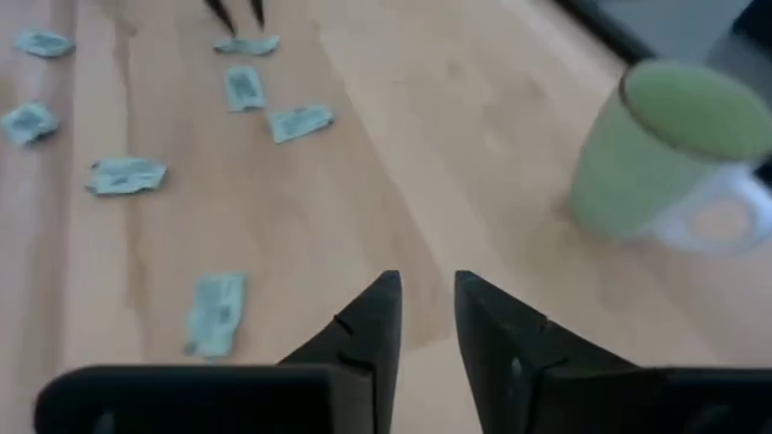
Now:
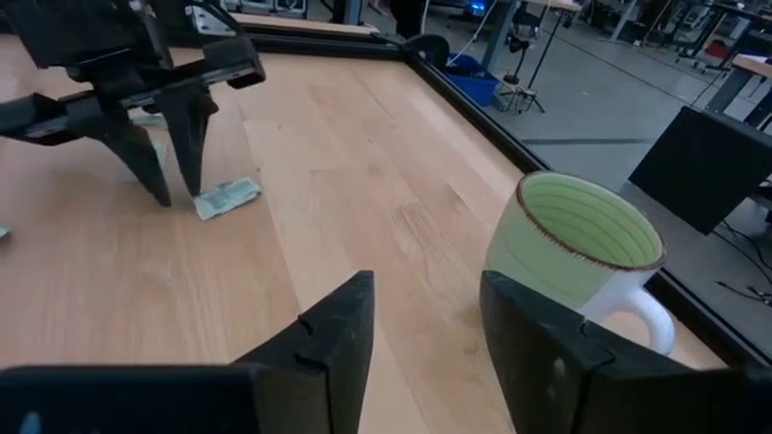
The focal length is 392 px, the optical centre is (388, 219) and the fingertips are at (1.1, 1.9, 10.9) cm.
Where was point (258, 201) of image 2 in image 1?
[333, 127]
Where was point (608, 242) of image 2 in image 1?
[717, 129]
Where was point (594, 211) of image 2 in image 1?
[702, 98]
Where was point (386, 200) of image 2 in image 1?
[469, 100]
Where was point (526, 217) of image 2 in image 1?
[630, 116]
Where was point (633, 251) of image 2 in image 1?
[744, 138]
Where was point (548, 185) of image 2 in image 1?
[658, 79]
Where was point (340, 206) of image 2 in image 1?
[426, 111]
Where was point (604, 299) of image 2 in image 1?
[706, 192]
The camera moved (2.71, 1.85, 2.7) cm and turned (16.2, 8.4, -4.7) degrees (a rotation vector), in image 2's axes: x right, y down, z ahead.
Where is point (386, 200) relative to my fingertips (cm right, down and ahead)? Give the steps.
In image 1: (469, 100)
Lens distortion: small
Without the rotation = (469, 100) rotated by (-16.2, -8.4, 4.7) degrees = (413, 220)
Disparity in x = 413 - 386 = 27 px
Pixels from centre = 413 - 388 = 25 px
Depth = (focal length * move right - pixels from centre * move ahead) / disparity = (392 * 2.71 - 25 * 2.7) / 27 = (1062.32 - 67.5) / 27 = 994.82 / 27 = 36.8 cm
Right of the camera = (x - centre x) * depth / focal length = (386 - 388) * 36.8 / 392 = -0.2 cm
Down from the camera = (y - centre y) * depth / focal length = (200 - 219) * 36.8 / 392 = -1.8 cm
Offset = (right, down, depth) - fingertips = (-0.2, -1.8, 36.8) - (1.1, 1.9, 10.9) = (-1.3, -3.7, 25.9) cm
Between the fingers? no
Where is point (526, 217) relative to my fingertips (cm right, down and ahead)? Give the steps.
In image 1: (630, 116)
Lens distortion: small
Without the rotation = (630, 116) rotated by (-16.2, -8.4, 4.7) degrees = (554, 248)
Disparity in y = 248 - 217 = 31 px
Pixels from centre = 248 - 219 = 29 px
Depth = (focal length * move down - pixels from centre * move ahead) / disparity = (392 * 1.85 - 29 * 2.7) / 31 = (725.2 - 78.3) / 31 = 646.9 / 31 = 20.9 cm
Right of the camera = (x - centre x) * depth / focal length = (526 - 388) * 20.9 / 392 = 7.4 cm
Down from the camera = (y - centre y) * depth / focal length = (217 - 219) * 20.9 / 392 = -0.1 cm
Offset = (right, down, depth) - fingertips = (7.4, -0.1, 20.9) - (1.1, 1.9, 10.9) = (6.3, -2.0, 10.0) cm
Between the fingers? no
